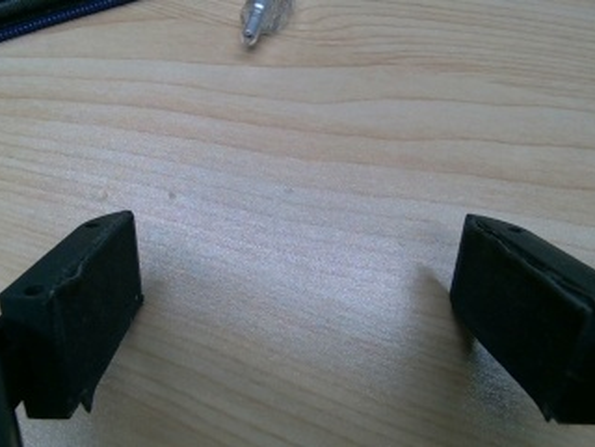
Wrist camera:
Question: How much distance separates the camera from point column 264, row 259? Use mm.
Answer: Its depth is about 107 millimeters.

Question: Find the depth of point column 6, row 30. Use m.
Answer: Approximately 0.136 meters.

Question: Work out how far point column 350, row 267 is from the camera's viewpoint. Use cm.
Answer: The camera is 10.8 centimeters from point column 350, row 267.

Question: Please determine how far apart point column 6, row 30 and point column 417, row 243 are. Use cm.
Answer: My estimate is 15.8 centimeters.

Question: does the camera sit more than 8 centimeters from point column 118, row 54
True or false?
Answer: True.

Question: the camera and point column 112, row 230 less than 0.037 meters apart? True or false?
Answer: False.

